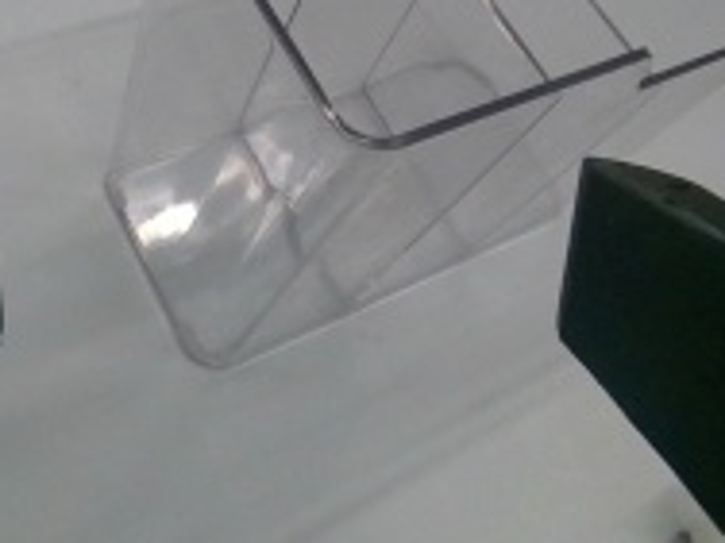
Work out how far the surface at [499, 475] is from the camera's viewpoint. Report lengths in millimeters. The camera is 216 mm from the surface at [499, 475].
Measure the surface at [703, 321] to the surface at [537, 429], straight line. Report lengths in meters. That's roughly 0.138 m.
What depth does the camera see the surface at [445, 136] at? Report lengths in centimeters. Somewhere near 12.1 cm.
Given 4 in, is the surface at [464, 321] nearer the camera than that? no
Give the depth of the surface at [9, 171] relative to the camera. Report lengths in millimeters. Depth: 198 mm.
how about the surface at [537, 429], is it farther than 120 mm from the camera yes
